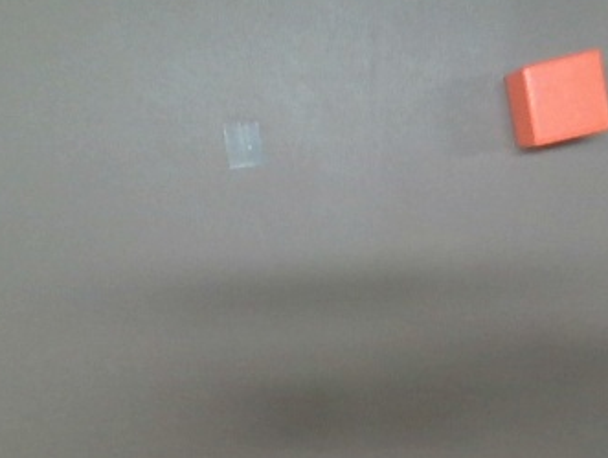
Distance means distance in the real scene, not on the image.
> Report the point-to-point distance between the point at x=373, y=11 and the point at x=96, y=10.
18.5 cm
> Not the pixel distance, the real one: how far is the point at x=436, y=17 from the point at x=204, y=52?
15.7 cm
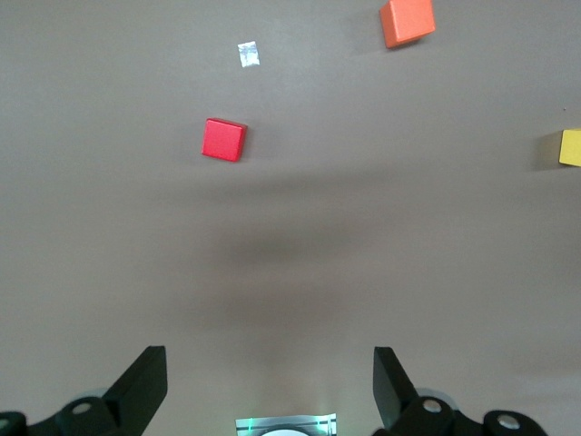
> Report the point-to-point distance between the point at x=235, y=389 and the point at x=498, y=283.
50.9 cm
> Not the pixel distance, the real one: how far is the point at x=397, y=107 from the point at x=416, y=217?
17.3 cm
